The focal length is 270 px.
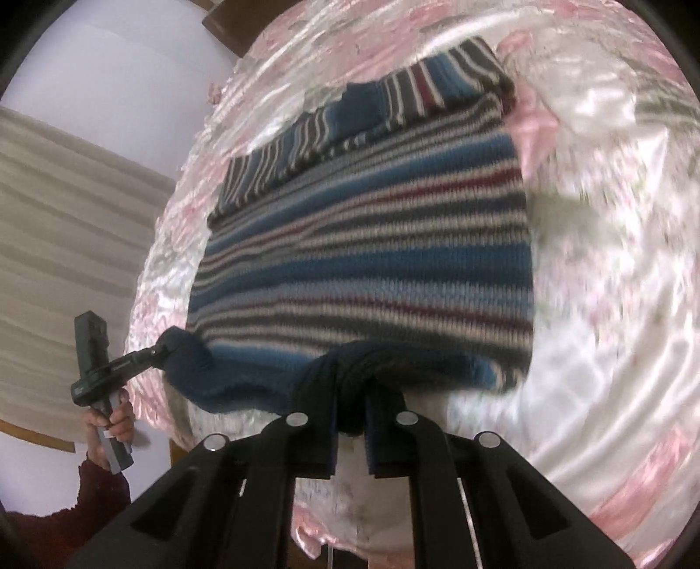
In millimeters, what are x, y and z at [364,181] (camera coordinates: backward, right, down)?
(-263, 15, -122)

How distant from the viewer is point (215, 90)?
132.8cm

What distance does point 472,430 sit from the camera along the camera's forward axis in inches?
5.68

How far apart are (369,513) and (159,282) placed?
2.409 ft

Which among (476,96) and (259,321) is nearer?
(476,96)

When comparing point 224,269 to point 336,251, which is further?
point 224,269

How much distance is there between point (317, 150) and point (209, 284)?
272mm

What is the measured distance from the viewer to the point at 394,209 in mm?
224

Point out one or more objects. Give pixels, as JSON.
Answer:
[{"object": "pale wall", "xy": [109, 88]}, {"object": "beige horizontally banded panel", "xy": [65, 244]}]

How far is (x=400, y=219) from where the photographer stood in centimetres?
21.7

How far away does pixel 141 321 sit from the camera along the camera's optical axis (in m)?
0.60

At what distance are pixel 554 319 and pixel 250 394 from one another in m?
0.25

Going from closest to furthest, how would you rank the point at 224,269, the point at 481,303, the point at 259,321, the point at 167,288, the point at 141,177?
the point at 481,303 < the point at 259,321 < the point at 224,269 < the point at 167,288 < the point at 141,177

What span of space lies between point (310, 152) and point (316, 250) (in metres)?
0.17

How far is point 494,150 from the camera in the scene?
0.17 meters

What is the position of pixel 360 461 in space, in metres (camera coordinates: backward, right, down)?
(-0.187, 0.008, 0.131)

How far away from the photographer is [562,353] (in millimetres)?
120

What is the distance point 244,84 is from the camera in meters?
0.82
